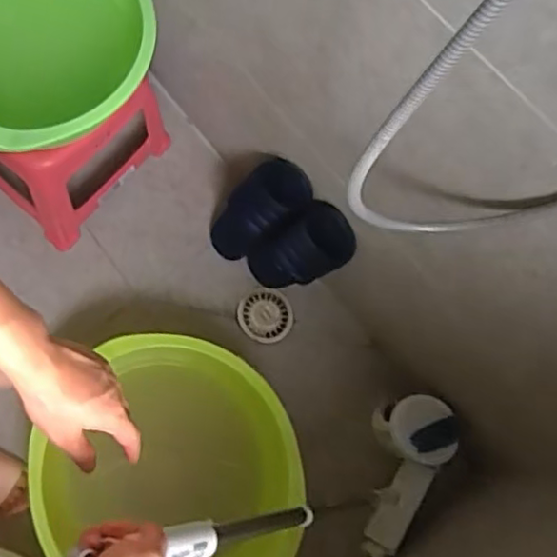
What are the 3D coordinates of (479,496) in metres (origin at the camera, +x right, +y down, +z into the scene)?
(0.323, 0.363, 1.230)

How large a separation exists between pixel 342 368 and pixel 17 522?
2.259ft

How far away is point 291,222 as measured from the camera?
111.4 centimetres

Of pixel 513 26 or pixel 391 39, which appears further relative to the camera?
pixel 391 39

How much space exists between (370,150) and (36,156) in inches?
22.23

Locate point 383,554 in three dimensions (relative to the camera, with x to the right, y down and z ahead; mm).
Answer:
(164, 479, 1243)

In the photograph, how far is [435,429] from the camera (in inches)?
47.33

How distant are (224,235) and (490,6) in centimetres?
86.0

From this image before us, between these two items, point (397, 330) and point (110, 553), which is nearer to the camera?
point (110, 553)

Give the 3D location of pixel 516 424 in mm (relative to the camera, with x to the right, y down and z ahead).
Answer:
(369, 226, 1168)

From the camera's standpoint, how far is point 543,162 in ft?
2.21

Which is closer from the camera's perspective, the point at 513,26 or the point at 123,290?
the point at 513,26

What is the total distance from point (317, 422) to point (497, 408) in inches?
12.83

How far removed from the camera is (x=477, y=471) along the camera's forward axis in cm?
126.9

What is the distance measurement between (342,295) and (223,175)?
0.34 m

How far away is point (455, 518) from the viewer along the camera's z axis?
123.5 centimetres

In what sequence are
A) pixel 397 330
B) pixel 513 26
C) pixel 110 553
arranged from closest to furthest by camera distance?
pixel 110 553, pixel 513 26, pixel 397 330

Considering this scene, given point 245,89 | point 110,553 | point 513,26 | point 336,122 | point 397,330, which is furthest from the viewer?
point 397,330

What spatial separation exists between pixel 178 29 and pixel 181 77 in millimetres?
138

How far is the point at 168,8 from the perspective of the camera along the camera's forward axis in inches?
41.47

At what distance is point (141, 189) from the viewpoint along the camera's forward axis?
128.7cm

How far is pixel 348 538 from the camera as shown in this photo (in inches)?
52.04

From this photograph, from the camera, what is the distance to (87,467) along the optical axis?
0.50 meters
